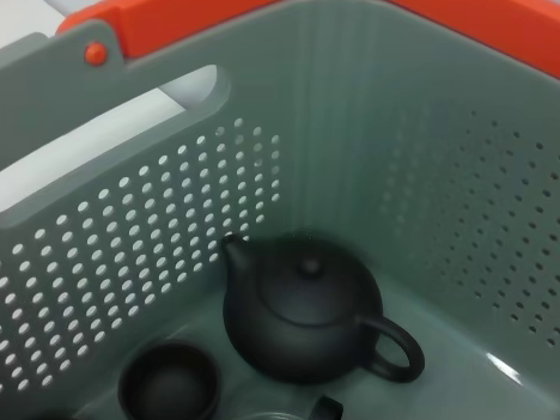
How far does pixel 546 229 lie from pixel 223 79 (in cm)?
15.5

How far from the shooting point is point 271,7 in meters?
0.30

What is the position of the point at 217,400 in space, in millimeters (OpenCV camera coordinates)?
(-31, 93, 356)

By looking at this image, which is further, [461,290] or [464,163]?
[461,290]

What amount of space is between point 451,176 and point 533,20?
8.8 centimetres

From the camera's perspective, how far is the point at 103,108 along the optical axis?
279 millimetres

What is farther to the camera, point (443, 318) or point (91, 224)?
point (443, 318)

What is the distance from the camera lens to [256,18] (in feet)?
0.98

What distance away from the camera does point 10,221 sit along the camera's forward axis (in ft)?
0.91

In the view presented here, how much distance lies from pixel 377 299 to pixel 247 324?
0.219 feet

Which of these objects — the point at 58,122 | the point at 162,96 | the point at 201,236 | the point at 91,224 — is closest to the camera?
the point at 58,122

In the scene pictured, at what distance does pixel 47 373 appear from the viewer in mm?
338

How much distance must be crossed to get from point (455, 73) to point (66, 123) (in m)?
0.16

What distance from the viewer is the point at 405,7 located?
304 millimetres

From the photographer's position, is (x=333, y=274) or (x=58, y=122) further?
(x=333, y=274)

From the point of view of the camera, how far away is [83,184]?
0.29m

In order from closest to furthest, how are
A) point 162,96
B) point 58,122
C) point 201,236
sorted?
point 58,122, point 201,236, point 162,96

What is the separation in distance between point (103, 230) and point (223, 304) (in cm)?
10.7

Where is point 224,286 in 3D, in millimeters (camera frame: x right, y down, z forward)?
(-31, 43, 405)

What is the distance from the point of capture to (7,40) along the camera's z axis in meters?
0.58

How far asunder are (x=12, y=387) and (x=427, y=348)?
0.21 metres

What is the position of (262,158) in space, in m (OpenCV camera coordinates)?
(-0.009, -0.026, 0.362)

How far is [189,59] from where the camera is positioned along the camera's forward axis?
29.3 cm
